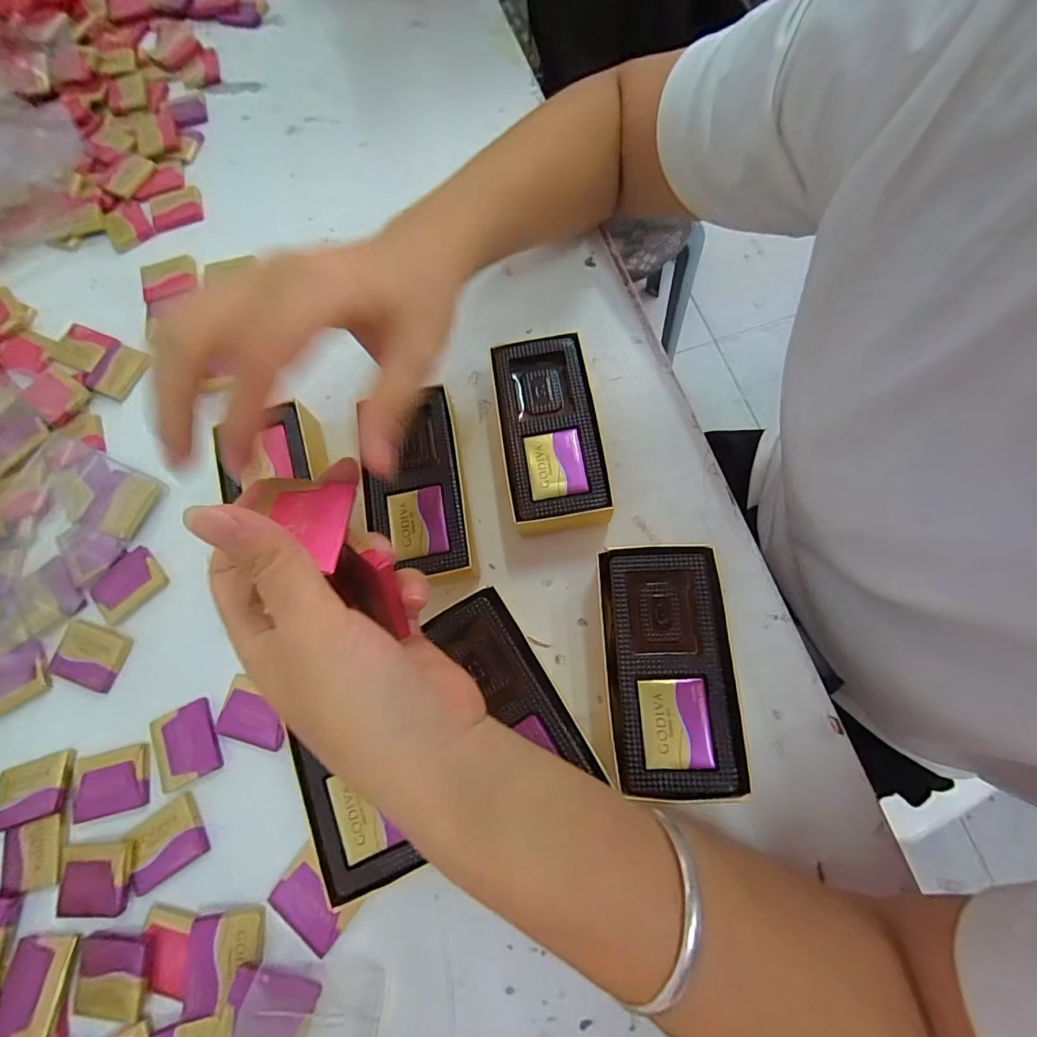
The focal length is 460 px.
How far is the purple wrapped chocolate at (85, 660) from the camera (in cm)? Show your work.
Edge pixels: (59, 642), (122, 668)
Actual span ≈ 4.0 cm
Span in pixels = √((122 − 59)² + (668 − 642)²) = 68 px
Distance = focal length × actual span / span in pixels = 460 × 4.0 / 68 = 27.1 cm
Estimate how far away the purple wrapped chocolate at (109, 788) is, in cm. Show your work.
Edge pixels: (146, 744), (74, 824)
Actual span ≈ 5.9 cm
Span in pixels = √((146 − 74)² + (824 − 744)²) = 108 px
Distance = focal length × actual span / span in pixels = 460 × 5.9 / 108 = 25.1 cm
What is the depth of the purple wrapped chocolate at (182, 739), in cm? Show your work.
Edge pixels: (179, 707), (196, 780)
Actual span ≈ 4.2 cm
Span in pixels = √((196 − 179)² + (780 − 707)²) = 75 px
Distance = focal length × actual span / span in pixels = 460 × 4.2 / 75 = 25.8 cm
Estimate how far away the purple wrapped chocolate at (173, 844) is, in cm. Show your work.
Edge pixels: (127, 884), (206, 829)
Actual span ≈ 5.0 cm
Span in pixels = √((206 − 127)² + (884 − 829)²) = 96 px
Distance = focal length × actual span / span in pixels = 460 × 5.0 / 96 = 24.0 cm
